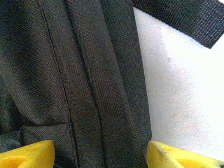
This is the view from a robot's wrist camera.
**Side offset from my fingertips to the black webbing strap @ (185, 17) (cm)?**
6.0 centimeters to the right.

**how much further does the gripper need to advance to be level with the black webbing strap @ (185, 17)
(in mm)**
53 millimeters.

